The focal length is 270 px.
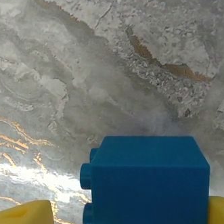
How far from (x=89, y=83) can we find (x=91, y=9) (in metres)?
0.030

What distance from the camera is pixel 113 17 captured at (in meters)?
0.106

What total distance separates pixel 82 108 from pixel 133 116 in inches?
0.87

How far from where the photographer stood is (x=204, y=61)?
4.12 inches

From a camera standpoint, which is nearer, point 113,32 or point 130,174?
point 130,174

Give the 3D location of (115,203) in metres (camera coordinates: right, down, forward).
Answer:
(0.001, 0.029, 0.085)

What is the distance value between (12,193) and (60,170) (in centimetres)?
2.8

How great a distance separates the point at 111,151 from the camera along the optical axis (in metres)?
0.096

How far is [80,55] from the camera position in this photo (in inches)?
4.35

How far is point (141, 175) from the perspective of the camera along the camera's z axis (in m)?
0.083

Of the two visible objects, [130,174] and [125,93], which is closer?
[130,174]

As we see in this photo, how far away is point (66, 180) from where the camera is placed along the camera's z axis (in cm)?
12.3

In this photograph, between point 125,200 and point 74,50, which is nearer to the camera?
point 125,200

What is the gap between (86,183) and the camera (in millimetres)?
91

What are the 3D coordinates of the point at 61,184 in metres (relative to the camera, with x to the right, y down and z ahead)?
(-0.023, 0.034, 0.124)

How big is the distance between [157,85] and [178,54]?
0.59 inches

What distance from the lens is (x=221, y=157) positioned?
0.367 ft
